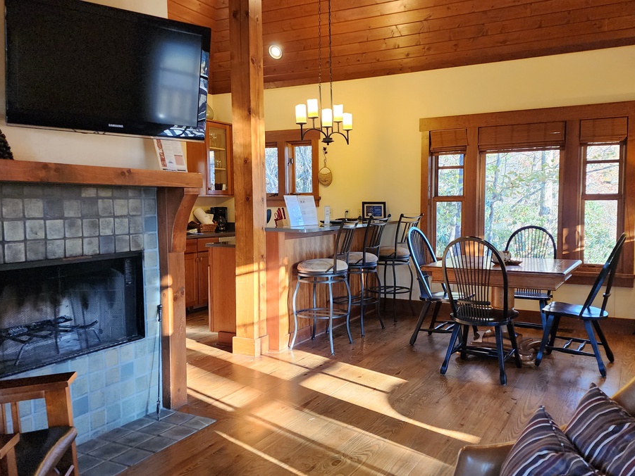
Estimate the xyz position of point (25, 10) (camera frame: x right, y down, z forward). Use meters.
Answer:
(-1.24, -0.97, 2.24)

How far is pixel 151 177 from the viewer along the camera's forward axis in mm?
2749

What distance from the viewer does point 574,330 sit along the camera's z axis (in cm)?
478

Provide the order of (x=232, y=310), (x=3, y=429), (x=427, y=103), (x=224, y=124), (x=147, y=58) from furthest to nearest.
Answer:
(x=224, y=124)
(x=427, y=103)
(x=232, y=310)
(x=147, y=58)
(x=3, y=429)

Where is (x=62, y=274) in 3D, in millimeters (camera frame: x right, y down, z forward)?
(-1286, 187, 2660)

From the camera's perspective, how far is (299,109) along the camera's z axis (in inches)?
182

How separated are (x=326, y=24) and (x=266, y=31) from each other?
761mm

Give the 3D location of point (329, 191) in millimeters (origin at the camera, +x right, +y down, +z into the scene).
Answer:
(152, -564, 6192)

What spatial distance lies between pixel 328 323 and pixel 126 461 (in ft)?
8.57

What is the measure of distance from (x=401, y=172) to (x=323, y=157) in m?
1.04

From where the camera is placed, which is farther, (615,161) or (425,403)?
(615,161)

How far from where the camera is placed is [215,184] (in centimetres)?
660

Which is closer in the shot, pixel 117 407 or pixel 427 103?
pixel 117 407

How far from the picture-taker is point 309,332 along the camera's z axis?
4633 mm

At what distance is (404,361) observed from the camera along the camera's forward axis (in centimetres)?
390

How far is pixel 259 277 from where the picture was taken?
13.5 ft

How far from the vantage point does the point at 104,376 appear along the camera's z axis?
278 centimetres

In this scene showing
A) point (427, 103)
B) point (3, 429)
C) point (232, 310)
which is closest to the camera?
point (3, 429)

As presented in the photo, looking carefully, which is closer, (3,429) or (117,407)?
(3,429)

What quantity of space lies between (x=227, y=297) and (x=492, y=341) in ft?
7.56

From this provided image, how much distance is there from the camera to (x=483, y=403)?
3.03 meters

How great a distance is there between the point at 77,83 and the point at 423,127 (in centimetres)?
385

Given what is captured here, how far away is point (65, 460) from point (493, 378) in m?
2.68
